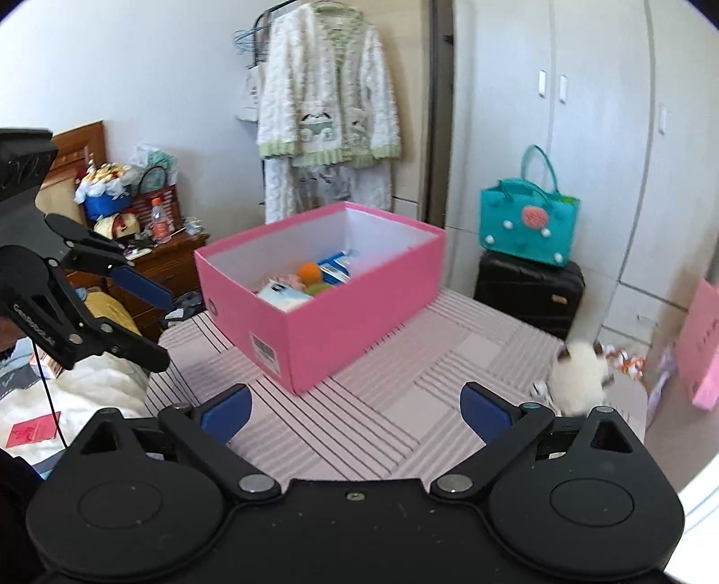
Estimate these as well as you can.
Q: what depth is the spot at <320, 239> at
Measure in cm. Just the number.
A: 53.4
Q: Estimate the distance between the camera and the spot at <407, 94>. Measure in cm. Just the number.
A: 111.0
Q: The spot at <145, 132> is how far from the camera, in cm? Just the number.
A: 105.5
Q: If I'm looking through this camera, how far away is the spot at <218, 375>, in cm? Just the number.
A: 35.5
Q: Measure the straight-line distance from the spot at <320, 239> to the spot at <407, 94>. Measure in cm. Just the number.
A: 97.5
